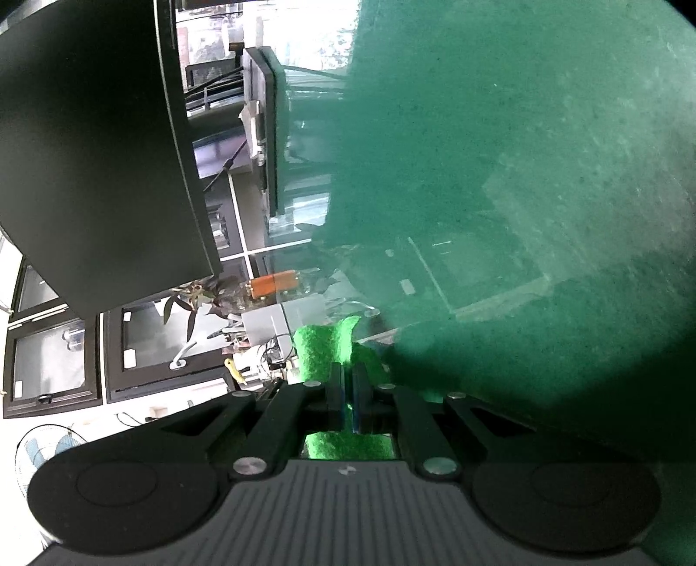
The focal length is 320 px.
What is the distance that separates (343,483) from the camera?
51 mm

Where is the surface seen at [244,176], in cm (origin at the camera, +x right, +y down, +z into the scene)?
(-60.9, -72.9, 183.6)

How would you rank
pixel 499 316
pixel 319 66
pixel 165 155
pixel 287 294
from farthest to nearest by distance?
pixel 287 294
pixel 165 155
pixel 319 66
pixel 499 316

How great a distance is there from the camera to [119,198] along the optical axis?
0.35 m

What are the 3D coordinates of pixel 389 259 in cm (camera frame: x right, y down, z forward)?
(2.3, -1.8, 15.8)

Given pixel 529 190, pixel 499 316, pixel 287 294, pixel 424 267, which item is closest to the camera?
pixel 529 190

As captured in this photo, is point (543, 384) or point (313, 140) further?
point (313, 140)

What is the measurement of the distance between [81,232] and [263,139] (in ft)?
1.01

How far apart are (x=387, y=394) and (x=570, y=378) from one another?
0.181 ft

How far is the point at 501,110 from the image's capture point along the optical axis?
0.07m

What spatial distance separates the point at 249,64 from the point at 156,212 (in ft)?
0.80

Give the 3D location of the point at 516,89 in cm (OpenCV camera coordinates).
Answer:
(4.4, -5.3, 6.2)

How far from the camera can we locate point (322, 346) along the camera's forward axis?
16.4 centimetres

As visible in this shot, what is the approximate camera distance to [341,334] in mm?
162

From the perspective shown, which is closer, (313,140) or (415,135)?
(415,135)

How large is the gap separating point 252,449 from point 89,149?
1.361 feet

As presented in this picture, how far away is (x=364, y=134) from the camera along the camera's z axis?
0.484ft

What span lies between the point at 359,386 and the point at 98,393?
149.2cm

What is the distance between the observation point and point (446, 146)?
96 mm

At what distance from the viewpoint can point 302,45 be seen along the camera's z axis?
7.51 inches

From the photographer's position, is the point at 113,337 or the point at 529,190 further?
the point at 113,337

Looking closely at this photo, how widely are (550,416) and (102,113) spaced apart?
1.462 ft

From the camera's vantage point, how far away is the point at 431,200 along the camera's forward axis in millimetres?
113
